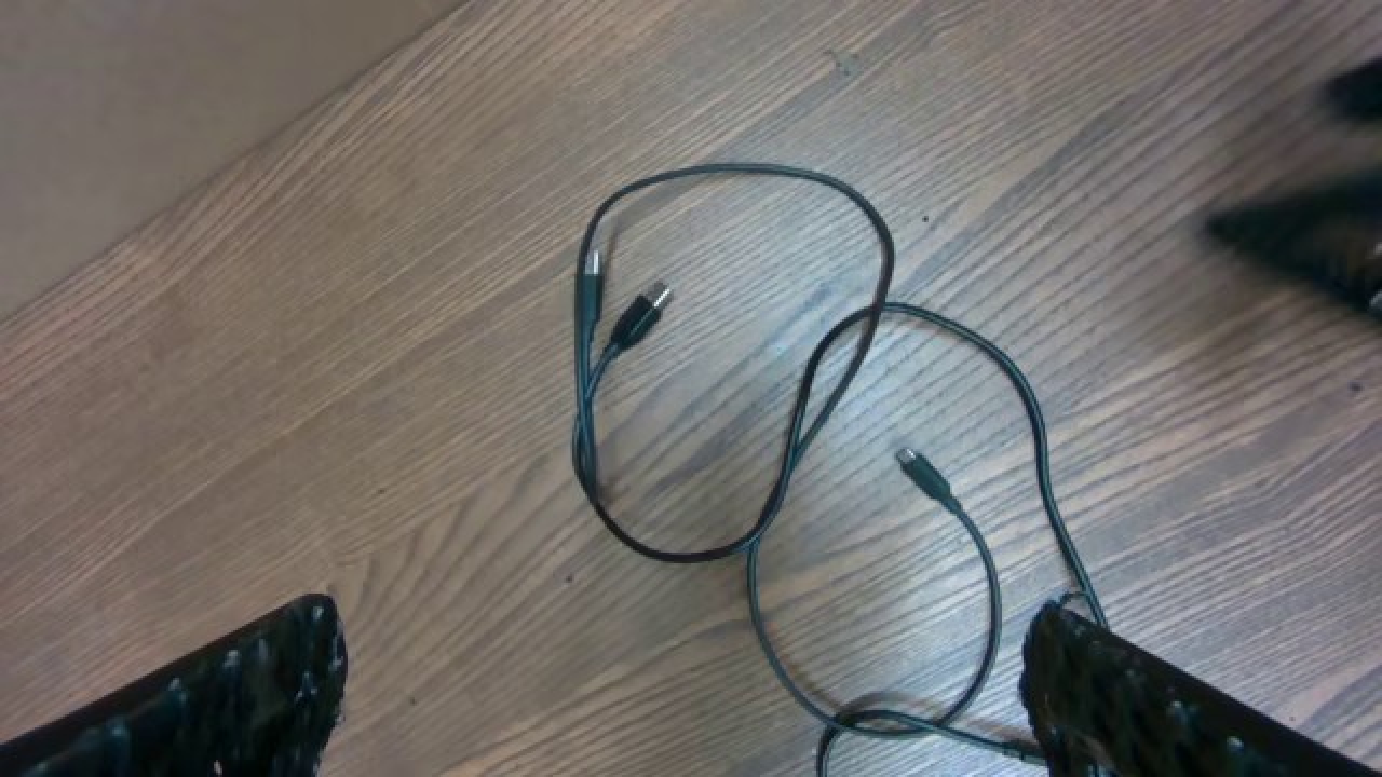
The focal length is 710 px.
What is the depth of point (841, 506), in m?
0.361
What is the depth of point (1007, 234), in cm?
35.8
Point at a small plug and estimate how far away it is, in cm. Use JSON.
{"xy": [640, 316], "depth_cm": 37.6}
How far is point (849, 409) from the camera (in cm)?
36.4
